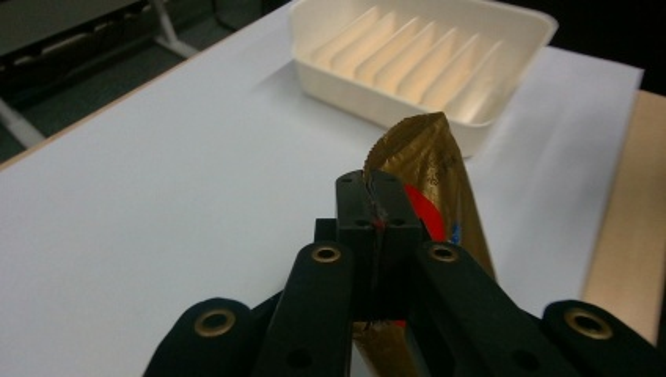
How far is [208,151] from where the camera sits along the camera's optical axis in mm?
352

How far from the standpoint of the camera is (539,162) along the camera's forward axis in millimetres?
328

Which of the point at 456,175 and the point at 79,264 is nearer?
the point at 456,175

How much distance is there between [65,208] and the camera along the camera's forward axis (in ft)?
1.02

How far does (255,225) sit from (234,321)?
0.24 meters

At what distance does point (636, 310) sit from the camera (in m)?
0.25

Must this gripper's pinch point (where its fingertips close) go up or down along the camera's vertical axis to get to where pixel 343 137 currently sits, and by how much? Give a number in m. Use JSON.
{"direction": "up", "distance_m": 0.061}

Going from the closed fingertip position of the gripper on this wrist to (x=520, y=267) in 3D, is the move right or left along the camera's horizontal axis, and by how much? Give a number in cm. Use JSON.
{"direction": "right", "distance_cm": 13.5}

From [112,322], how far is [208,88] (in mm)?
284

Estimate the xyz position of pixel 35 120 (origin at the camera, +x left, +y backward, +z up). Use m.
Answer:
(1.278, -1.451, 0.295)

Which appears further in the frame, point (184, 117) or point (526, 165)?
point (184, 117)

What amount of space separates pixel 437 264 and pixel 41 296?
0.31 m

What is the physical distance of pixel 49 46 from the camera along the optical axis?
5.698ft

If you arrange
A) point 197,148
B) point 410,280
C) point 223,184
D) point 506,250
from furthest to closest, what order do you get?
1. point 197,148
2. point 223,184
3. point 506,250
4. point 410,280

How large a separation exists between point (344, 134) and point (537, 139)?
19.9 cm

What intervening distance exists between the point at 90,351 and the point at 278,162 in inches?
8.15

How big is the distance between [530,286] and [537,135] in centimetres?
17.4

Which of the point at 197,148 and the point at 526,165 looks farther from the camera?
the point at 197,148

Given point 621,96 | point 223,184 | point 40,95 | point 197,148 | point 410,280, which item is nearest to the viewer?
point 410,280

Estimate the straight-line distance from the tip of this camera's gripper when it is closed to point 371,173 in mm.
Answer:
13

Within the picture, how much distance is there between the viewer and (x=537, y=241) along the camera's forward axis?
0.28 m

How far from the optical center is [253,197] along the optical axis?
1.026 ft

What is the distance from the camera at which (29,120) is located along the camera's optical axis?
4.763 feet

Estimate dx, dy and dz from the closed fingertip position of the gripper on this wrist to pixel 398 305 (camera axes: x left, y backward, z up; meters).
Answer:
(-0.007, 0.028, -0.022)

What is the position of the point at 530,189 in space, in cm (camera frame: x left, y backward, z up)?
(-17.8, -30.7, 0.0)

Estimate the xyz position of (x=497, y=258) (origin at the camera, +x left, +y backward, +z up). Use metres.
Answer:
(-0.129, -0.266, -0.055)

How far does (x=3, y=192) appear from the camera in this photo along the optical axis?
1.063 feet
